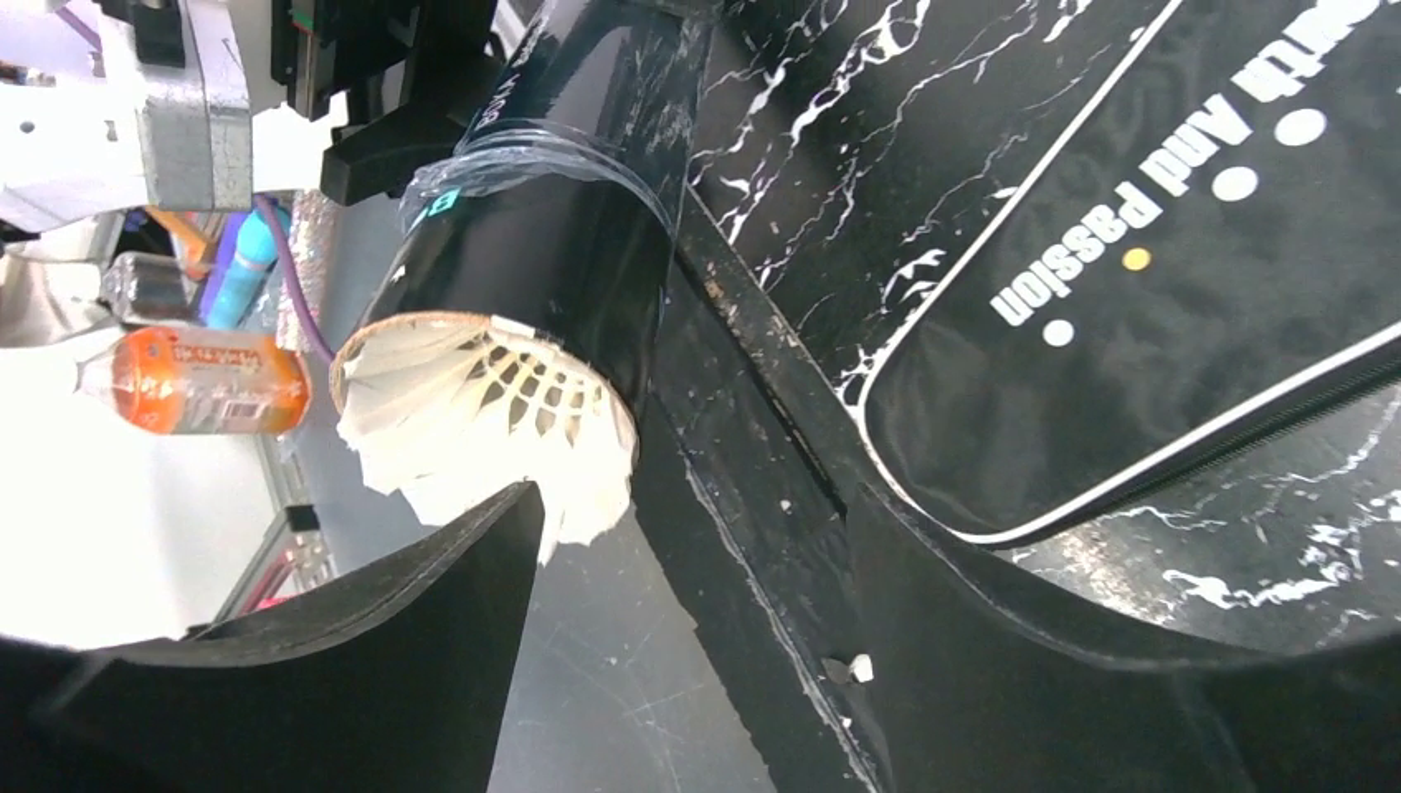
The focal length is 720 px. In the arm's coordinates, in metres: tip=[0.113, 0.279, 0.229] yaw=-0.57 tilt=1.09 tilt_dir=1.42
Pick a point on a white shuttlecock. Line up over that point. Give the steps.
White shuttlecock: at (486, 415)
Where the gripper would land: (981, 480)
Error right in the image ≈ -0.044 m
Error up in the image ≈ 0.018 m
Image right, in the arm's axes = (cos(yaw), sin(yaw)) = (cos(-0.57), sin(-0.57)) = (0.842, -0.540)
Image up, in the arm's axes = (-sin(yaw), cos(yaw)) = (0.540, 0.842)
Move = error right * image right + error up * image up = -0.044 * (0.842, -0.540) + 0.018 * (0.540, 0.842) = (-0.027, 0.039) m
Goal = tip + move = (0.113, 0.279) + (-0.027, 0.039) = (0.086, 0.318) m
Distance to move = sqrt((-0.027)^2 + 0.039^2) = 0.047 m
Lined up to begin with (within 0.02 m)? 0.047 >= 0.02, so no
